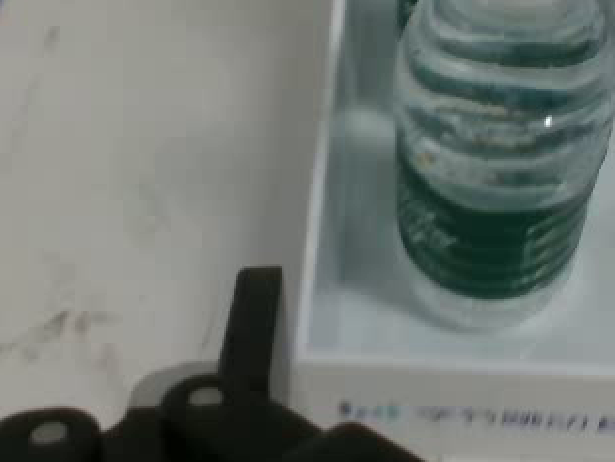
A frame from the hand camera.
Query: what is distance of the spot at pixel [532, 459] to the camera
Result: 38.5 centimeters
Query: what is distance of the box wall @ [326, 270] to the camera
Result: 37.4 centimeters
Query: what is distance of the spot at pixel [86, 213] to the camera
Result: 45.0 centimeters
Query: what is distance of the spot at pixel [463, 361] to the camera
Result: 32.4 centimeters
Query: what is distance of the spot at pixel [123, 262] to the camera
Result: 43.8 centimeters
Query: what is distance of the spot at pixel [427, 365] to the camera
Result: 32.5 centimeters
